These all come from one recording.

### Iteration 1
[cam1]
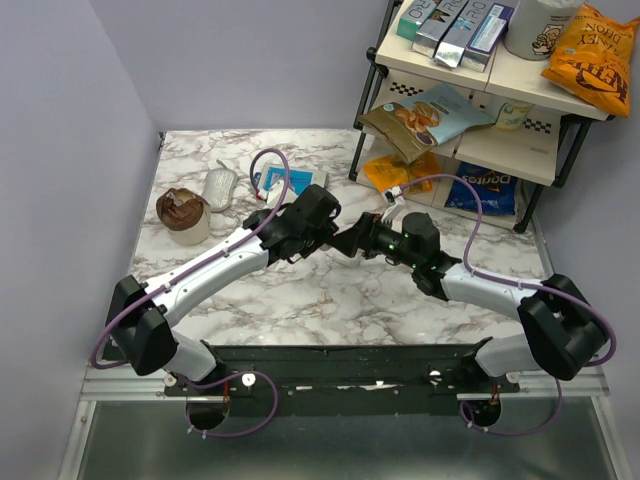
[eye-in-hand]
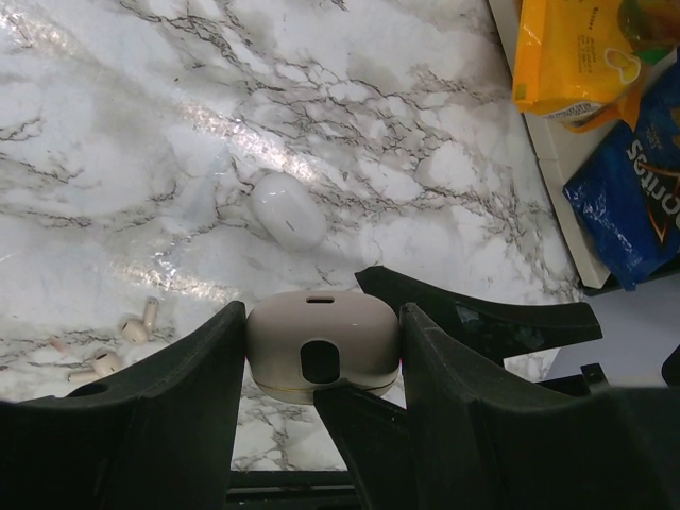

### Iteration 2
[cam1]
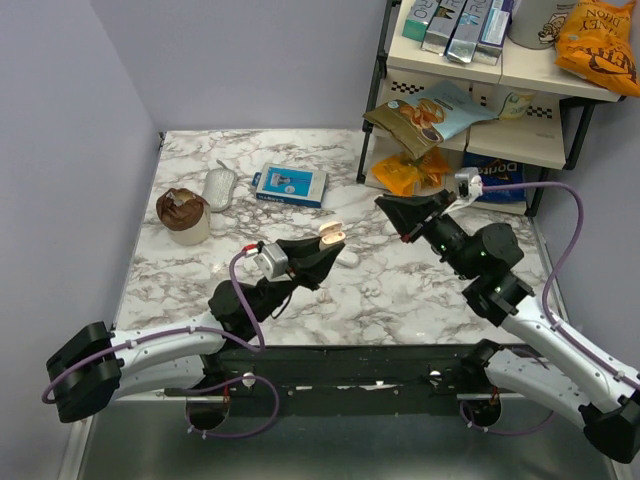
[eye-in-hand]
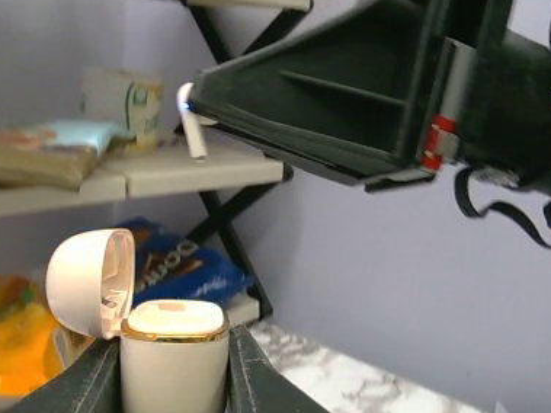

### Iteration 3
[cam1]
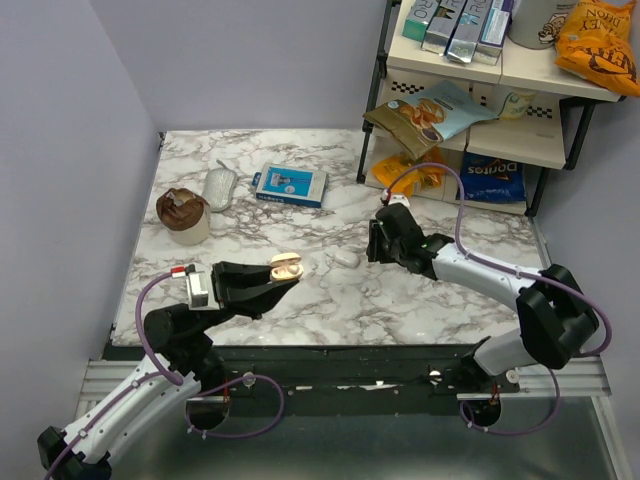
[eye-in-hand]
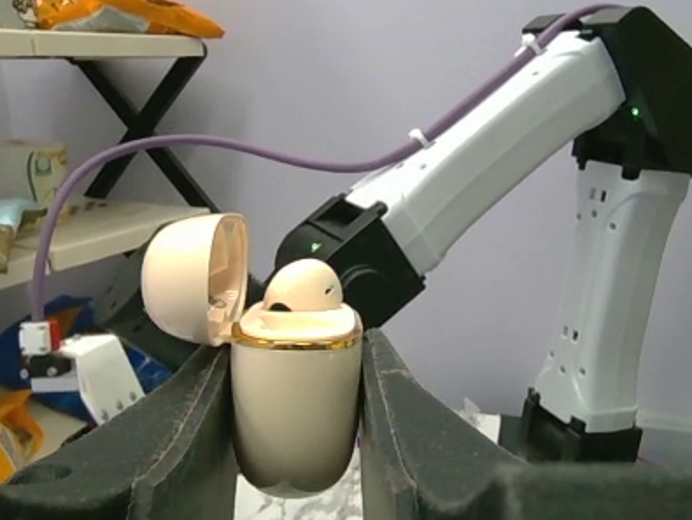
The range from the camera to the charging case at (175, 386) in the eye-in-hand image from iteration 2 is 0.101m.
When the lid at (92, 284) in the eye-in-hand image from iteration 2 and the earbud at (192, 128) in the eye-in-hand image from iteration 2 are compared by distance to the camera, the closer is the lid.
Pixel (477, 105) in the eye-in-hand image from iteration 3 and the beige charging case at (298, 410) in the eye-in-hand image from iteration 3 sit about 0.355m from each other.
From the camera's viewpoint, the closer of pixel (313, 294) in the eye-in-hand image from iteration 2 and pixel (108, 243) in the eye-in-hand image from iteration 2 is pixel (108, 243) in the eye-in-hand image from iteration 2.
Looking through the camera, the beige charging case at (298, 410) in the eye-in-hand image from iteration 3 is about 0.098m away.
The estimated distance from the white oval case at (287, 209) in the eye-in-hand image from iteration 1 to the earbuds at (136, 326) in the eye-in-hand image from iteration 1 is 0.130m.
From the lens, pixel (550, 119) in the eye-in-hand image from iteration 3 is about 0.416m away.
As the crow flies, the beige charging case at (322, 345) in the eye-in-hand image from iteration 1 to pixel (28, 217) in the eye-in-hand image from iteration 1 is 0.205m.
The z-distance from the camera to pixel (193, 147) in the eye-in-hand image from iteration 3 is 0.910m.
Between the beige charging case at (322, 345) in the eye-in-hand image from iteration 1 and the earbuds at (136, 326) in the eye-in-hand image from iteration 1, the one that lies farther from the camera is the earbuds.
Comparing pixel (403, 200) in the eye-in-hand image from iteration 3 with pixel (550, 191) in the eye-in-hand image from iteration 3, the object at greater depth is pixel (550, 191) in the eye-in-hand image from iteration 3.
